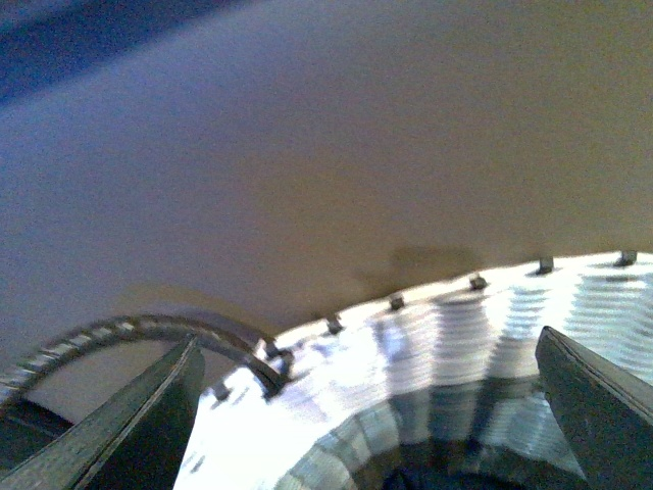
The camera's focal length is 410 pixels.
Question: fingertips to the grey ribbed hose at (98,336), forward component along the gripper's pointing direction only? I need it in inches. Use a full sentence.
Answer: To be level with the grey ribbed hose at (98,336), the gripper must still advance 2.0 in.

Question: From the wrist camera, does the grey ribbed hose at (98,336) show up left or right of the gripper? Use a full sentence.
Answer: The grey ribbed hose at (98,336) lies to the gripper's left.

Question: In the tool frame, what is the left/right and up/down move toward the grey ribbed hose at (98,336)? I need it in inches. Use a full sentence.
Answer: To line the gripper up with the grey ribbed hose at (98,336) in its own frame, it should move 4.1 in left and 1.8 in down.

